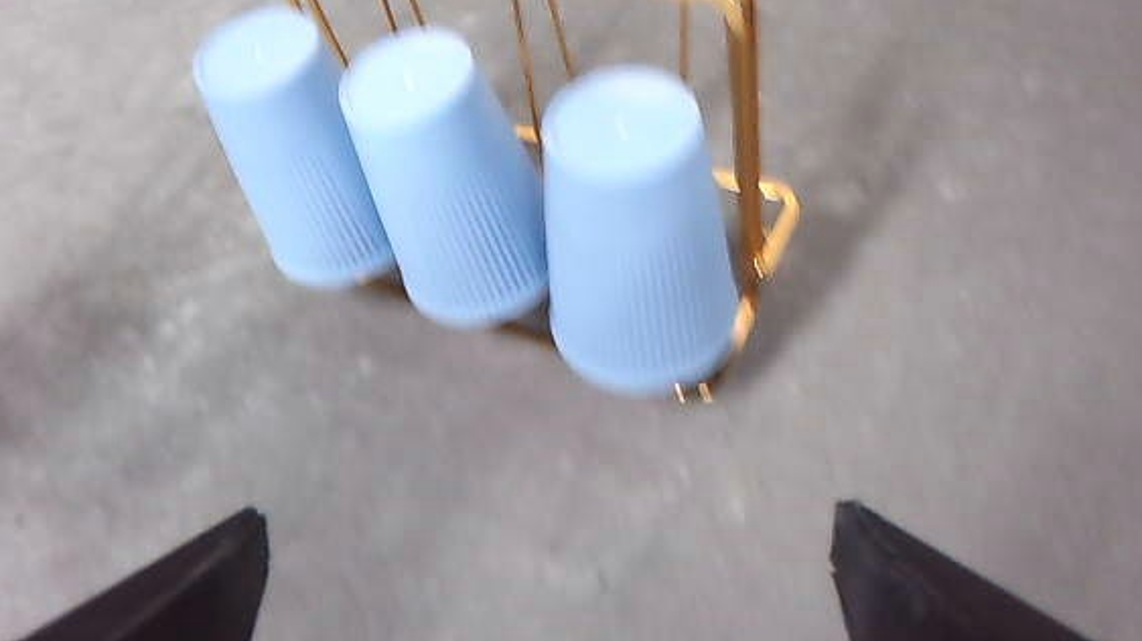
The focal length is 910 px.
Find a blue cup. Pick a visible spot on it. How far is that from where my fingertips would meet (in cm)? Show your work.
Where the fingertips would meet: pixel (556, 535), depth ≈ 12.3 cm
Blue cup: pixel (264, 69), depth ≈ 38.6 cm
Ahead = object depth - fingertip depth = 38.6 - 12.3 = 26.3 cm
Right of the fingertips ≈ -12.1 cm
Down from the fingertips ≈ -13.3 cm
Distance = √(ahead² + right² + down²) = √(26.3² + (-12.1)² + (-13.3)²) = 31.9 cm
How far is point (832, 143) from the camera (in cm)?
49.0
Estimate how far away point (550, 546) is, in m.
0.395
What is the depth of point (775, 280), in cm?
44.8
